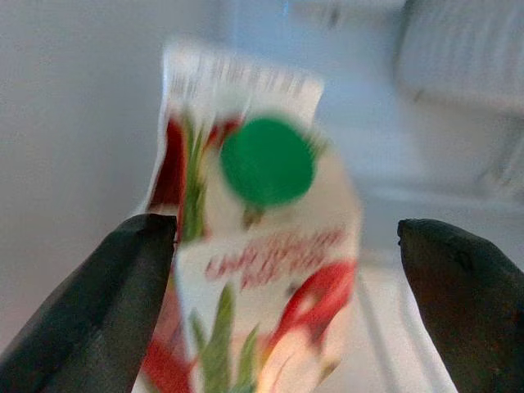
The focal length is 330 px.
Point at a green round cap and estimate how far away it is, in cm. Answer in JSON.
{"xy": [268, 163], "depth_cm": 9.4}
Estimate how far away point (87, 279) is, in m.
0.064
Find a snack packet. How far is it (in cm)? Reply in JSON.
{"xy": [254, 182], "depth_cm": 9.4}
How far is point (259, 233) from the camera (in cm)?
9.6
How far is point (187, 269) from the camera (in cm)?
9.2
